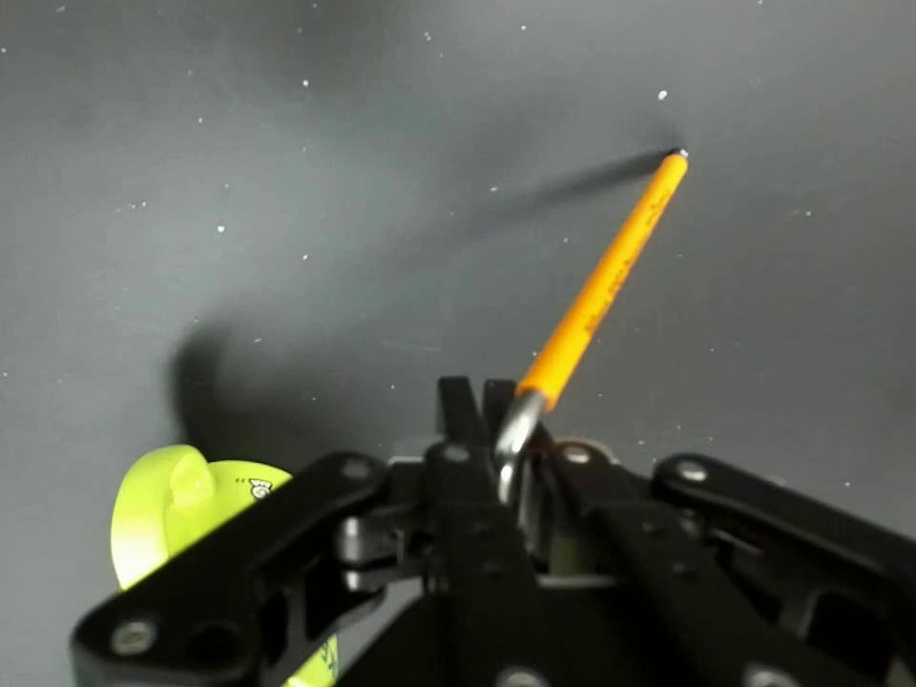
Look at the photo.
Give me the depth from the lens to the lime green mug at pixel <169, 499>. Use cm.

23.2

